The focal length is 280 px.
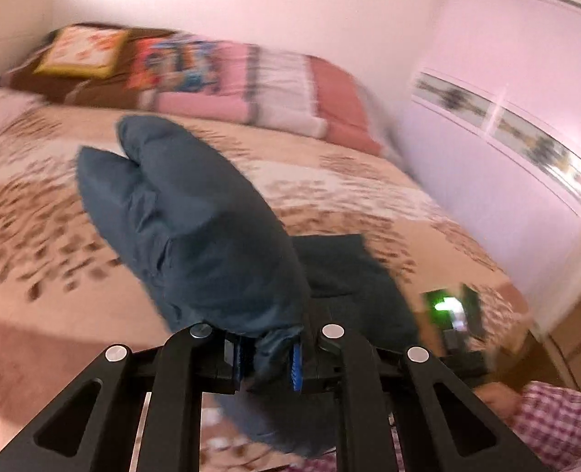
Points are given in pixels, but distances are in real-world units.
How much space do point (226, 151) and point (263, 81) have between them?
0.600 m

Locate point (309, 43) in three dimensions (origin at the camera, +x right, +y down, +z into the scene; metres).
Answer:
(0.139, -1.157, 1.426)

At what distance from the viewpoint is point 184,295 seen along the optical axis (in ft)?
0.285

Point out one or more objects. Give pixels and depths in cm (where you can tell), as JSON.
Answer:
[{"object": "jacket", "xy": [189, 219]}, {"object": "wardrobe", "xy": [522, 110]}, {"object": "patterned cushion", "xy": [82, 50], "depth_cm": 72.2}, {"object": "green light", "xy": [447, 304]}]

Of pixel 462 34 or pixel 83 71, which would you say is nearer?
pixel 83 71

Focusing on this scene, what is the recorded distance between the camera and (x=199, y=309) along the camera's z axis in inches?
3.49

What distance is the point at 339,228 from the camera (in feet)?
2.140

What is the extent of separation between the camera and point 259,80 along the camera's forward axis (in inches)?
45.43

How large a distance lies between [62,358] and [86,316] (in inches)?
2.73

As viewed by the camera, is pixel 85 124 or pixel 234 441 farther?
pixel 85 124

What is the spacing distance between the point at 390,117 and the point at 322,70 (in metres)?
0.858

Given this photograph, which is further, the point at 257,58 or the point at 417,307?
the point at 257,58

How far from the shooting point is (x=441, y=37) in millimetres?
1540

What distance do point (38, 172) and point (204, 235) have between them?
63.5cm

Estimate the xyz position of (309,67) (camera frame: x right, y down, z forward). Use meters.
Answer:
(0.123, -0.937, 1.380)

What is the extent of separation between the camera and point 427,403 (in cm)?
5.8

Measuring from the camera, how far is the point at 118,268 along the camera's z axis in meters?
0.353

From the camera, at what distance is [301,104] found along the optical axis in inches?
47.96
